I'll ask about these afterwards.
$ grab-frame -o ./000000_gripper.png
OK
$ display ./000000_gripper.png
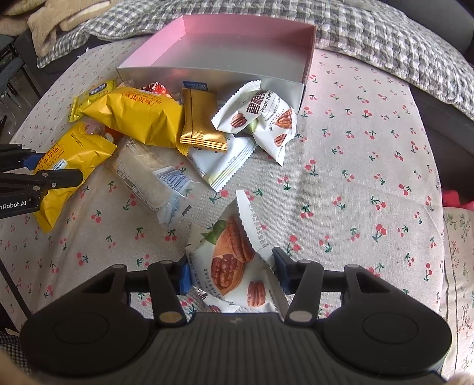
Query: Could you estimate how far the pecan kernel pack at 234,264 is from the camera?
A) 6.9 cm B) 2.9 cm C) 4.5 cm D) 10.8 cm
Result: D)
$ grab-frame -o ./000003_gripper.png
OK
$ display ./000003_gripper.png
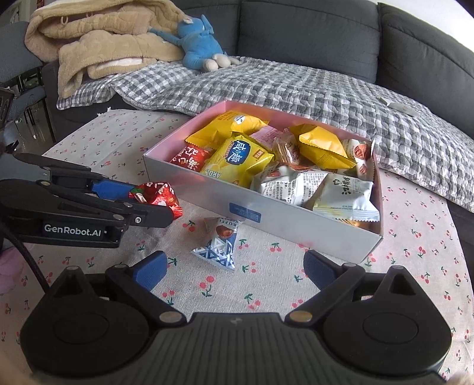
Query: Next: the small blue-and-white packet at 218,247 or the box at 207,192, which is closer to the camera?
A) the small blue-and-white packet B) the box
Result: A)
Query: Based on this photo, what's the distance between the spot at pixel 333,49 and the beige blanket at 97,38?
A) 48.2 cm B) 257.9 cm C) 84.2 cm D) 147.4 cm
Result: C)
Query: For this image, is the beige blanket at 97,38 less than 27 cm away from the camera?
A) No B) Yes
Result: A)
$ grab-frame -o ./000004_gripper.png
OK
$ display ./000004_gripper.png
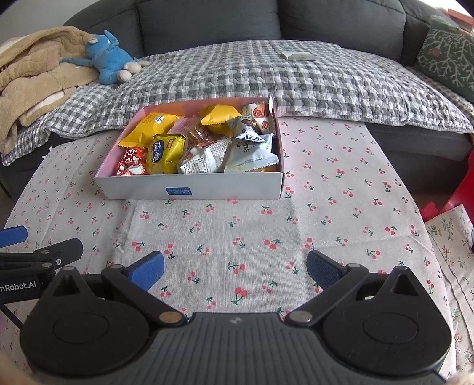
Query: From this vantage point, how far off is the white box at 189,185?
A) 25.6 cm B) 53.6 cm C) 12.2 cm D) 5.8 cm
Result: A)
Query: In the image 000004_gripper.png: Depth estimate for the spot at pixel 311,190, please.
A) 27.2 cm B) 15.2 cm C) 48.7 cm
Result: A)
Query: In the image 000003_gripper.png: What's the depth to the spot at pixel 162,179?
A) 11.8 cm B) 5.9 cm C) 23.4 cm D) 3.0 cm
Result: C)
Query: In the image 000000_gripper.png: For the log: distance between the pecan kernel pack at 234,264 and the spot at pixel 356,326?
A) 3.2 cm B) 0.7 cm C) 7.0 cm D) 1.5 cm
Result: C)
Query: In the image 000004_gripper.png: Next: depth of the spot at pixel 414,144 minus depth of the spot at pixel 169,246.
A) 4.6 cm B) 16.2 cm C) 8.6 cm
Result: B)
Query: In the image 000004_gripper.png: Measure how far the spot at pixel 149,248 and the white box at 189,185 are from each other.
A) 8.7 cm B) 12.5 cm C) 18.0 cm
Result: A)
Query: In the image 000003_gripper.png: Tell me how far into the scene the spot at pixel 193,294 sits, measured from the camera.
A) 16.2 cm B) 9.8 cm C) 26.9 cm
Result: A)
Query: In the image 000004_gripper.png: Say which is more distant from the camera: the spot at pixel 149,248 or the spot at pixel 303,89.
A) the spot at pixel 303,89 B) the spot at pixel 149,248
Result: A)
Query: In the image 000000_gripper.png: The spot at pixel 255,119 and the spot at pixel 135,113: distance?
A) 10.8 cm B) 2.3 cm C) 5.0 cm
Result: A)
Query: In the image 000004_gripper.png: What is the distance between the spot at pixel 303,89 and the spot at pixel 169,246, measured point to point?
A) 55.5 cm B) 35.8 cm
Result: B)
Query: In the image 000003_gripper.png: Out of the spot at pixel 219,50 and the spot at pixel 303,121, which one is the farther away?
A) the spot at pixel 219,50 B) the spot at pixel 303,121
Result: A)
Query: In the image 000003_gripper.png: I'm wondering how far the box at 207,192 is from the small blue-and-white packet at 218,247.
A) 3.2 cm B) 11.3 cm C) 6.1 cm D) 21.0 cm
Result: C)
